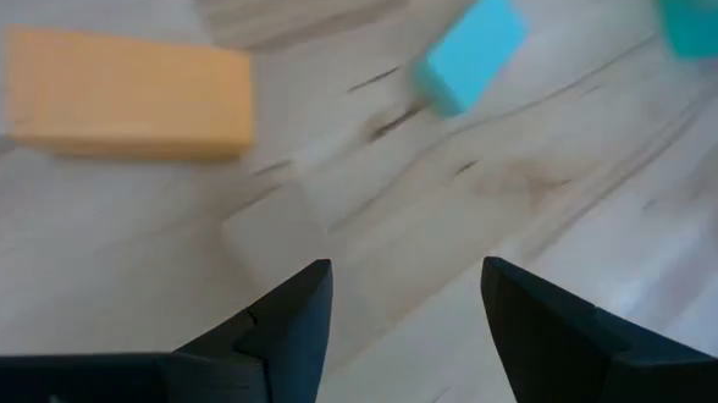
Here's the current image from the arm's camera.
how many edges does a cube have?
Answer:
12 edges
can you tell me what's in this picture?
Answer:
A dark two-fingered gripper is held over a pale wood-grain surface with an orange block and some blue-green pieces on it.
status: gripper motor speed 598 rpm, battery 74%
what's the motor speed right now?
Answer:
598 rpm
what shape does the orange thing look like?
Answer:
a rectangular block
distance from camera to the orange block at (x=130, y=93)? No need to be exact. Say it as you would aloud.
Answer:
eleven centimetres
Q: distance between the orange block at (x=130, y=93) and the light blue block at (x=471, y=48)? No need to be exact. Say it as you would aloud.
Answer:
fourteen centimetres
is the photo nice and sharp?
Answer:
No, it's rather blurry, especially the blocks and the surface.
